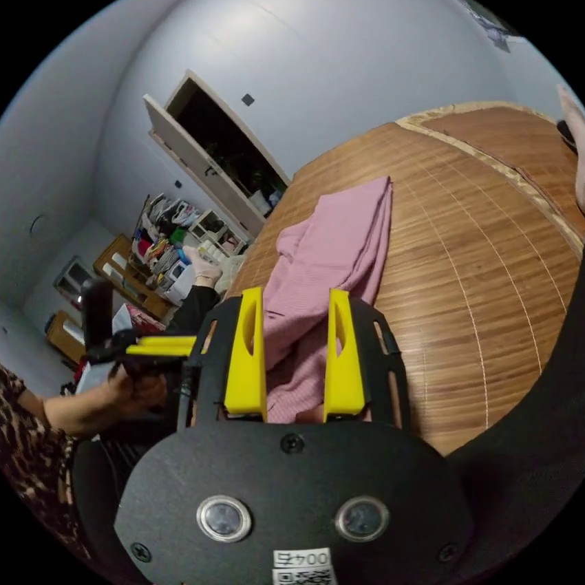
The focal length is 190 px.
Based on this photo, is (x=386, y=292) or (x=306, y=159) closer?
(x=386, y=292)

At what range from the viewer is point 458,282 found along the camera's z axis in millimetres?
194

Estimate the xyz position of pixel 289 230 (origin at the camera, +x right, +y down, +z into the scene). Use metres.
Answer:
(-0.010, -0.193, 0.579)

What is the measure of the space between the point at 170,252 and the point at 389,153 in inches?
103.18

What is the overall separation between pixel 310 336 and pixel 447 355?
183mm

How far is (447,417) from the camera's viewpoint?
12.5cm

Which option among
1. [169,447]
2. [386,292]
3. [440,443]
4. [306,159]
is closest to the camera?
[169,447]

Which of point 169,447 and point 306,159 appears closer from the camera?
point 169,447

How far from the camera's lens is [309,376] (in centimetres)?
24.1

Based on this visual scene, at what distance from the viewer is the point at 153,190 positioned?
2.416 metres

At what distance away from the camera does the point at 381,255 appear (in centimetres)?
30.3

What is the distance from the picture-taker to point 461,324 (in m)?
0.167

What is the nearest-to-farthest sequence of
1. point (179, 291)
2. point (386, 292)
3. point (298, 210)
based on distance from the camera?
point (386, 292) < point (298, 210) < point (179, 291)

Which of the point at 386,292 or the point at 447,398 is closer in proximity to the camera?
the point at 447,398

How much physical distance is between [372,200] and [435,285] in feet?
0.996

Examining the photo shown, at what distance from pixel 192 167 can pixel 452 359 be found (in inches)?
113.27

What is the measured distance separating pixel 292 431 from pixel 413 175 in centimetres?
58.5

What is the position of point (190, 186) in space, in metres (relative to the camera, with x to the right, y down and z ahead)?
(-1.423, -1.487, 2.241)

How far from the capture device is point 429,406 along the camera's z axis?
0.143 meters

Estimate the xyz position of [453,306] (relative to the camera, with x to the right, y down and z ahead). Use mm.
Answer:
(196, 16, 183)

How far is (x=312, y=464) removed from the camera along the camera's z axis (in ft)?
0.127

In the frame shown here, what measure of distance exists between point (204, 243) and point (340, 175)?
7.071 ft

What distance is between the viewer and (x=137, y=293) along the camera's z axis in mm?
3548
